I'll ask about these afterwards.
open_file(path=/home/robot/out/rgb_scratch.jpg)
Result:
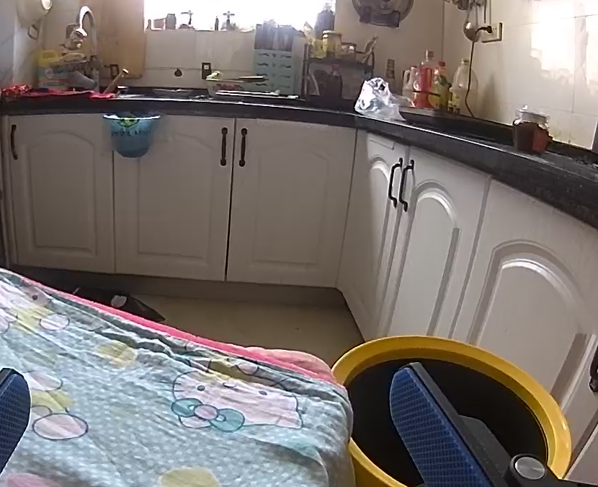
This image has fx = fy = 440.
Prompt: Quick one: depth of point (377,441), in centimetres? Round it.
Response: 52 centimeters

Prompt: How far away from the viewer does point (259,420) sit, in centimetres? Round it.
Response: 29 centimeters

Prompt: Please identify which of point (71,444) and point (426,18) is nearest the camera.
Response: point (71,444)

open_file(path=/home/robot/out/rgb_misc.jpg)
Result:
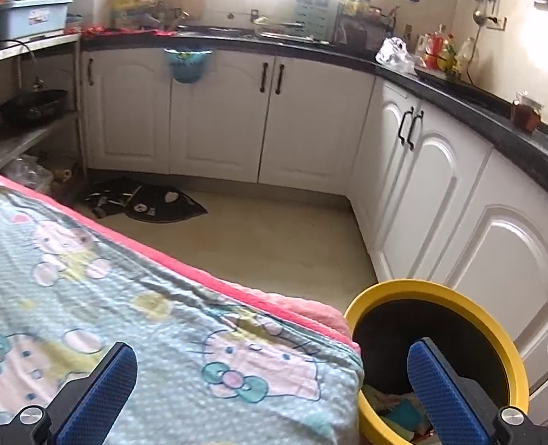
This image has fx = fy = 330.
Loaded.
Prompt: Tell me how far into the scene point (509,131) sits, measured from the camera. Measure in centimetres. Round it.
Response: 46 centimeters

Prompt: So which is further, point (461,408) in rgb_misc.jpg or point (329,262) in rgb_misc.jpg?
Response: point (329,262) in rgb_misc.jpg

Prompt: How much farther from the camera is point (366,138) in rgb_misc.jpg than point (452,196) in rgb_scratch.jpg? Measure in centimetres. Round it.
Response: 48 centimeters

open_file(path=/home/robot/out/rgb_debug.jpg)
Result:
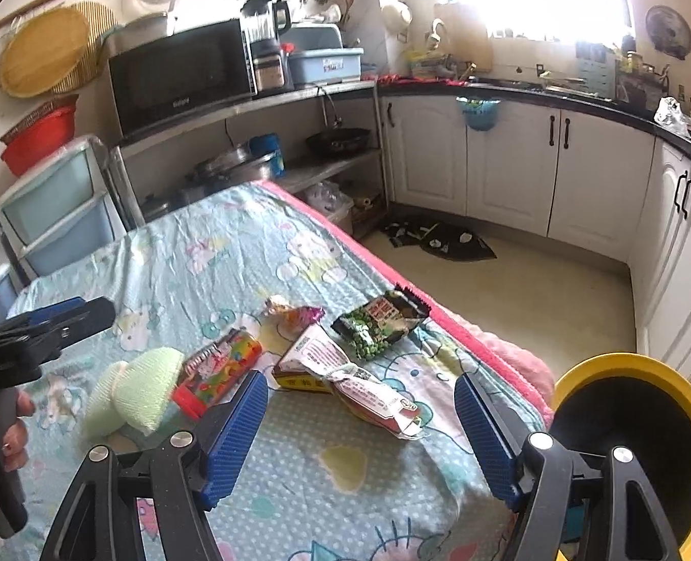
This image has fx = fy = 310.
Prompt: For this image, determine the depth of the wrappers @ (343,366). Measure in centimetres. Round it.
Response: 23 centimeters

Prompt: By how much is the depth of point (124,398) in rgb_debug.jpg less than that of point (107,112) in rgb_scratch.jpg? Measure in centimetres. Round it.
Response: 114 centimeters

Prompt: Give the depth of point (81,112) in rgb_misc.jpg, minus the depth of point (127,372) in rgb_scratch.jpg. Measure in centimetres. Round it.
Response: 96 centimeters

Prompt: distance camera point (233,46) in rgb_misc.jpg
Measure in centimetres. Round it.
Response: 119 centimeters

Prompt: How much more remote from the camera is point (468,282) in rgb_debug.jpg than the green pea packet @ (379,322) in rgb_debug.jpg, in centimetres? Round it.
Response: 92 centimeters

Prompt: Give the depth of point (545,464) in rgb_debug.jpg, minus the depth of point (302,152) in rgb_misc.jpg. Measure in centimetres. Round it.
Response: -139 centimeters

